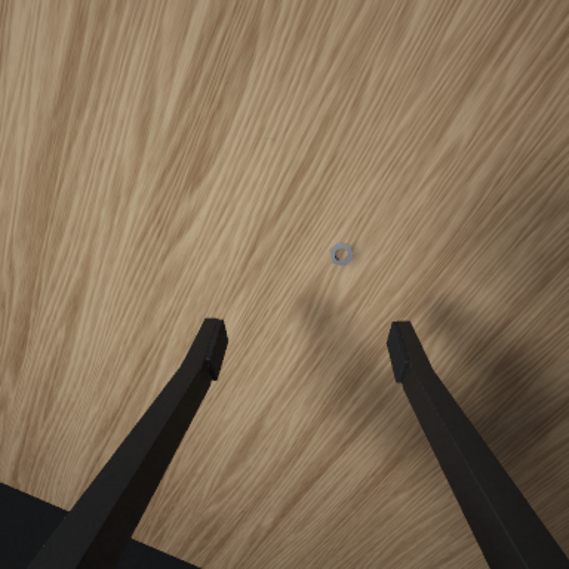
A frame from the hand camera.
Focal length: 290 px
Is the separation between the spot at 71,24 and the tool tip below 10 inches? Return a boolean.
True

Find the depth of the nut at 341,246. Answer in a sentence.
Judging by eye, the nut at 341,246 is 6.9 inches from the camera.

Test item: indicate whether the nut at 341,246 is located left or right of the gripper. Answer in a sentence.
The lateral correction needed for the nut at 341,246 is to the right.

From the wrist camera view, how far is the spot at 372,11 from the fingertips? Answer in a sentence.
Distance from the claw tips to the spot at 372,11 is estimated at 6.1 inches.

